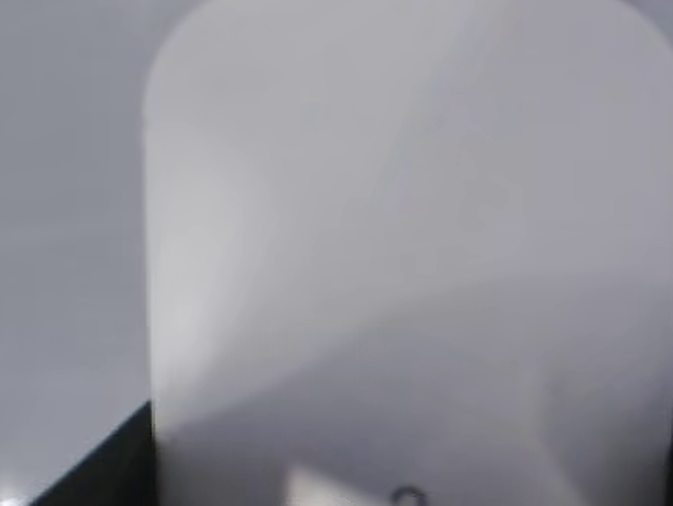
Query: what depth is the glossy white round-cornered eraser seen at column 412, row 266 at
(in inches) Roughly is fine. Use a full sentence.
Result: The z-distance from the camera to the glossy white round-cornered eraser seen at column 412, row 266 is 4 inches.
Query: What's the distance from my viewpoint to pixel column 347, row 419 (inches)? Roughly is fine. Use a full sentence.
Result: The z-distance from the camera to pixel column 347, row 419 is 4 inches.
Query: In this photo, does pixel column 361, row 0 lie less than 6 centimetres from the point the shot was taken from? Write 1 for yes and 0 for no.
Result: 0
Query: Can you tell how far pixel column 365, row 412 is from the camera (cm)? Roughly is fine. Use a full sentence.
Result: Along the camera's viewing axis, pixel column 365, row 412 is 10 centimetres out.
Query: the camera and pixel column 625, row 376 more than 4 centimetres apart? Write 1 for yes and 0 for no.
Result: 1
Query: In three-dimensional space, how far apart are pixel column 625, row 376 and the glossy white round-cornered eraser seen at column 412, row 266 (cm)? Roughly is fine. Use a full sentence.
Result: Between pixel column 625, row 376 and the glossy white round-cornered eraser seen at column 412, row 266, the distance is 3 centimetres.
